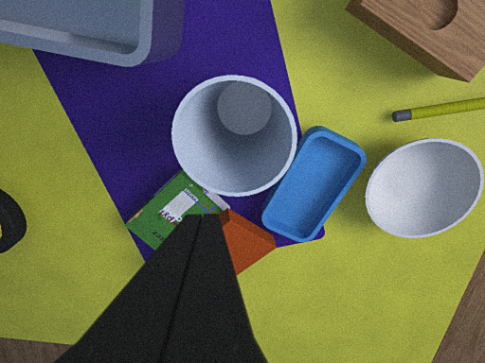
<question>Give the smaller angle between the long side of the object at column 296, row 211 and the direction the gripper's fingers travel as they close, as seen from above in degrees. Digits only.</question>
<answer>65</answer>
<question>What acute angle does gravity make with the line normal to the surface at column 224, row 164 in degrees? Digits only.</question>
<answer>83</answer>
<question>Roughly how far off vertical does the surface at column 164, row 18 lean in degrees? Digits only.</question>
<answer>0</answer>
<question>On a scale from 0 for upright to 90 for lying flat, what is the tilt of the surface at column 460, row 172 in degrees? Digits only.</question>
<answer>38</answer>
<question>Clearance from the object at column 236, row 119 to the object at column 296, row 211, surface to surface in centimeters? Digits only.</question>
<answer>3.2</answer>
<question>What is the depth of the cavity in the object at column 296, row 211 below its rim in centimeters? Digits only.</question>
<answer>1.6</answer>
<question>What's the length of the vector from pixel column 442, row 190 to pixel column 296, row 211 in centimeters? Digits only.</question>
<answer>14.6</answer>
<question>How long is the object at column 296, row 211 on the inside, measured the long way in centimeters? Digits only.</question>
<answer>10.8</answer>
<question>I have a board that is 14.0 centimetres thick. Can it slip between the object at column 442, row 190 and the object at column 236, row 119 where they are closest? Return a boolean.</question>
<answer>False</answer>
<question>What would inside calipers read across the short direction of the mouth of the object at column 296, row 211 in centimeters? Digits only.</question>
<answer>5.2</answer>
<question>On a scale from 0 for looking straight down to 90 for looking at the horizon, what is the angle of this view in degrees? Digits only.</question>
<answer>25</answer>
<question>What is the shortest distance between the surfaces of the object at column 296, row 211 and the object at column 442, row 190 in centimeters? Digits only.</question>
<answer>0.8</answer>
